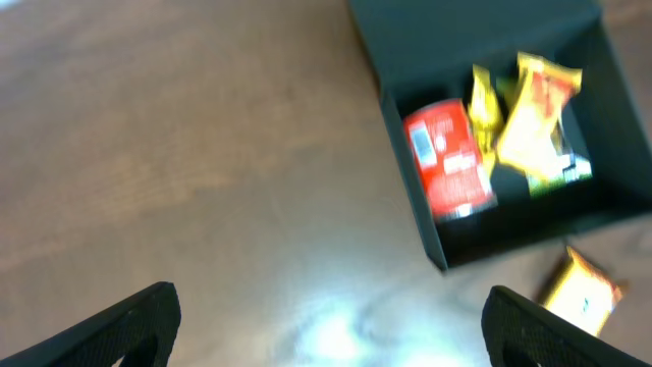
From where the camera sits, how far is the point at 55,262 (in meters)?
0.430

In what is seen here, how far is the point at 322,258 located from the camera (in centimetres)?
38.7

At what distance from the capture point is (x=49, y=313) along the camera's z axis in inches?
16.88

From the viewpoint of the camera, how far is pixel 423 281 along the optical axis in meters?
0.372

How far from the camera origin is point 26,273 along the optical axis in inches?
17.13

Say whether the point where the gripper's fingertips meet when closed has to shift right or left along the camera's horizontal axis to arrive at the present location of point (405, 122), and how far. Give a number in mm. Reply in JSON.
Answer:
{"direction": "right", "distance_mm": 77}

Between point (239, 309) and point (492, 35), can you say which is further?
point (239, 309)

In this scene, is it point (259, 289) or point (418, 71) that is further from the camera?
point (259, 289)

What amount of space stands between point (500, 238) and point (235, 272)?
1.005 feet

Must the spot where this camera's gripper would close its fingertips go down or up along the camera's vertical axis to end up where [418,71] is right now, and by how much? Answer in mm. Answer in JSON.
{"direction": "up", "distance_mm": 135}

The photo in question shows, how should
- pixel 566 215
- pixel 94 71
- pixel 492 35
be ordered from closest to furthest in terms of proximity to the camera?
pixel 492 35 < pixel 566 215 < pixel 94 71

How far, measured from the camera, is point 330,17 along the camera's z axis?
39.5 cm

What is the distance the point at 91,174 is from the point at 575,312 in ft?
1.915

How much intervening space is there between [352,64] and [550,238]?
10.75 inches

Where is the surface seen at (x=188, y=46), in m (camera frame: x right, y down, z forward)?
(-0.178, -0.174, 0.417)

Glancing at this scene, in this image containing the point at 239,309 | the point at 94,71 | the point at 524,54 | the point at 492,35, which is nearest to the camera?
the point at 492,35

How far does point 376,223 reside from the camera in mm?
381

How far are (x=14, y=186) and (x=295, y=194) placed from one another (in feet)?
1.274

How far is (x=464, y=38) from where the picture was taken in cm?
29.4

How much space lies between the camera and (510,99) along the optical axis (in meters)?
0.340

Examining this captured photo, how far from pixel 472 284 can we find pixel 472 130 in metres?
0.171

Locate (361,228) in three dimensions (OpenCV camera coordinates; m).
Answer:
(0.037, 0.052, 0.383)

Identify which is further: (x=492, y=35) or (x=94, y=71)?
(x=94, y=71)

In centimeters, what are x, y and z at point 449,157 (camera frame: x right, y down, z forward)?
(11.2, -2.4, 30.5)

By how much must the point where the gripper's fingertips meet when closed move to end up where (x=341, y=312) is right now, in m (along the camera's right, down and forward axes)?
(0.016, 0.115, 0.287)

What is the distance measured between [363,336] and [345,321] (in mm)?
26

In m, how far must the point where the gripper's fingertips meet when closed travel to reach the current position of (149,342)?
0.046
